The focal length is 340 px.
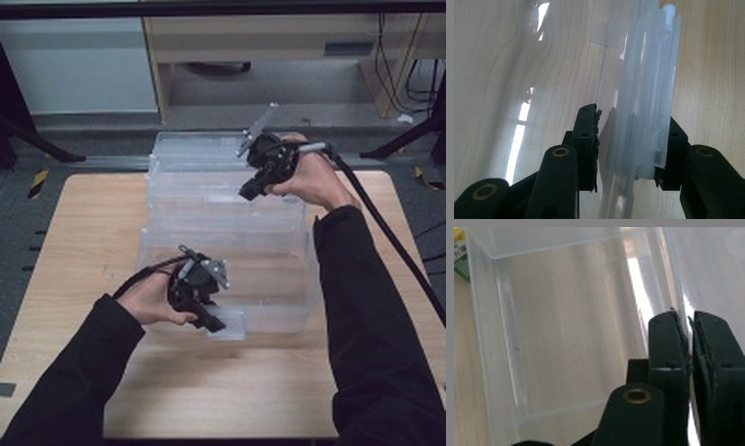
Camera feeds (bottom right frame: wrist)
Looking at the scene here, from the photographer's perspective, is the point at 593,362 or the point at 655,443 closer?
the point at 655,443

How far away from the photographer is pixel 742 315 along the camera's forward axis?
0.935 feet

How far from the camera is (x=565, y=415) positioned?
0.28 m

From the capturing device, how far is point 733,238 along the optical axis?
301 mm

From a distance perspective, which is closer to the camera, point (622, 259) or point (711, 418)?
point (711, 418)

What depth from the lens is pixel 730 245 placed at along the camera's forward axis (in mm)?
300

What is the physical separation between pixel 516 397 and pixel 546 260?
0.384ft

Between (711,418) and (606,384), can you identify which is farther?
(606,384)

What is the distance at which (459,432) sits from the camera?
0.28 m

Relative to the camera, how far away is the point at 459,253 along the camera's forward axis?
26.6 centimetres

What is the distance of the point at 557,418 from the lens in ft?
0.92

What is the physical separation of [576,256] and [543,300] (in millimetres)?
49

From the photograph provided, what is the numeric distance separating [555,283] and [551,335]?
0.151 ft

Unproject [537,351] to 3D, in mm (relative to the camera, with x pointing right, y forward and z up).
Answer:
(-49, 293, -12)

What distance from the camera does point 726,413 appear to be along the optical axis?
0.08 m

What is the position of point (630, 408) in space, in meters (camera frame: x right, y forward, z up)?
(0.006, 0.069, -0.014)

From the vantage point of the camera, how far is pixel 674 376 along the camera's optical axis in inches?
3.11

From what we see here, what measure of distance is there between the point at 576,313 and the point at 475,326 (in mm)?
81

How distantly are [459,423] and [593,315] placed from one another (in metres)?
0.13

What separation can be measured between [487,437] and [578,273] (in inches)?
5.80

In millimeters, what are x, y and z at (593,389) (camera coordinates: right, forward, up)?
(-3, 283, -42)
